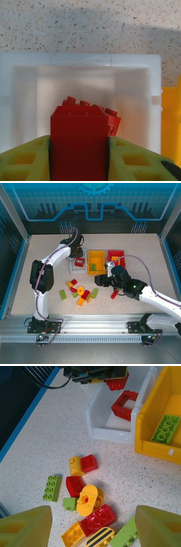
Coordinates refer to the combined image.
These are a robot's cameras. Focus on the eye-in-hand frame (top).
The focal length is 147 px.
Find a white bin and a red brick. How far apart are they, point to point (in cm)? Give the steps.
White bin: pixel (80, 59), depth: about 10.6 cm
Red brick: pixel (78, 128), depth: about 8.0 cm
Difference in the image plane: about 4.3 cm
Depth difference = 10.6 - 8.0 = 2.6 cm
Straight-line distance = sqrt(difference in the image plane^2 + depth difference^2) = sqrt(4.3^2 + 2.6^2) = 5.0 cm
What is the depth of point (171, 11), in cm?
19.5
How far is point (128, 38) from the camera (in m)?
0.19
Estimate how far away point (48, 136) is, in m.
0.09
